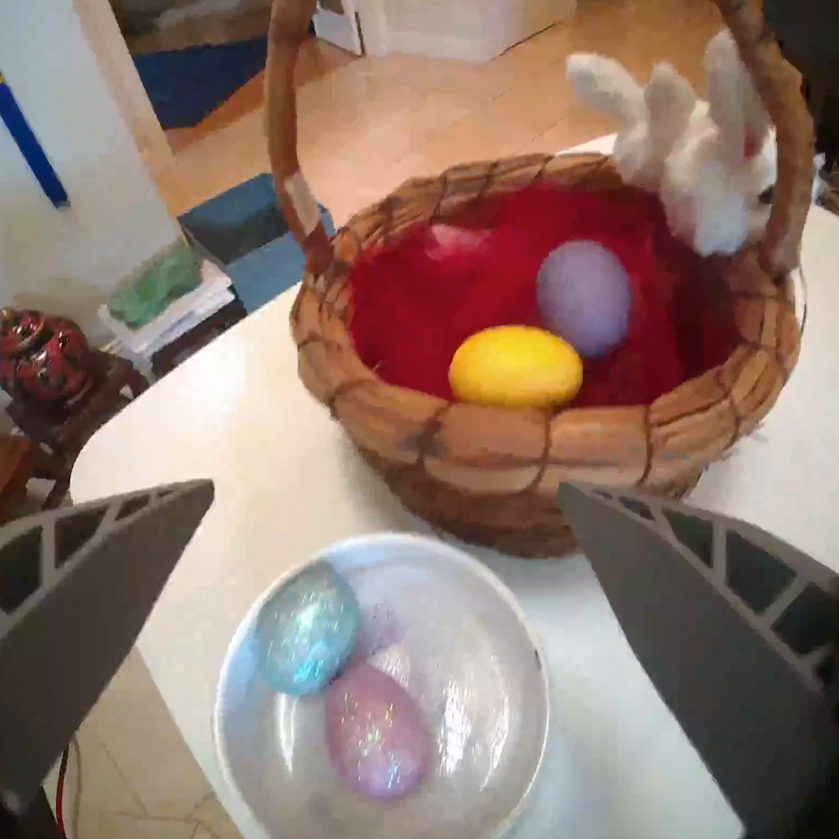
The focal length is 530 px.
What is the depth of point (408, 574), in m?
0.249
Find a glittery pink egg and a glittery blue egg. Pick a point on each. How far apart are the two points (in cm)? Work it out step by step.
Glittery pink egg: at (377, 729), depth ≈ 18.7 cm
Glittery blue egg: at (307, 628), depth ≈ 21.3 cm
Gap in the image plane ≈ 4.1 cm
Depth gap = 21.3 − 18.7 = 2.6 cm
Straight-line distance = √(gap in the image plane² + depth gap²) = √(4.1² + 2.6²) = 4.9 cm
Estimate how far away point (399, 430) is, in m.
0.199
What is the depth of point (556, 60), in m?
2.819
